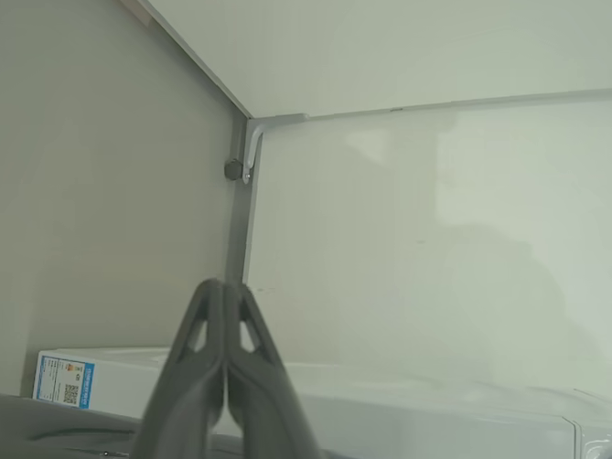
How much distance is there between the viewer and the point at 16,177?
56.7 centimetres

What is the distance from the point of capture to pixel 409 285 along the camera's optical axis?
35.42 inches

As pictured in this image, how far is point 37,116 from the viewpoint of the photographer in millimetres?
595

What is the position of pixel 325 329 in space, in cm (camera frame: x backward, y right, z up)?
(-91.7, 3.7, -20.3)

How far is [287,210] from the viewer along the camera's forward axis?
3.298 ft

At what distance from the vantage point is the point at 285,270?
97.1 cm

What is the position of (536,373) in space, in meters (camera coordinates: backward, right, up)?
(-0.815, 0.381, -0.243)

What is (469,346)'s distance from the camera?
0.85 metres

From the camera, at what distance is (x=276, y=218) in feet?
3.31

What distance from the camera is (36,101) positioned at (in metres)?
0.59

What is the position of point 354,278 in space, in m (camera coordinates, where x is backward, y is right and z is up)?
(-0.929, 0.095, -0.100)

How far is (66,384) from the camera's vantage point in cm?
56.2
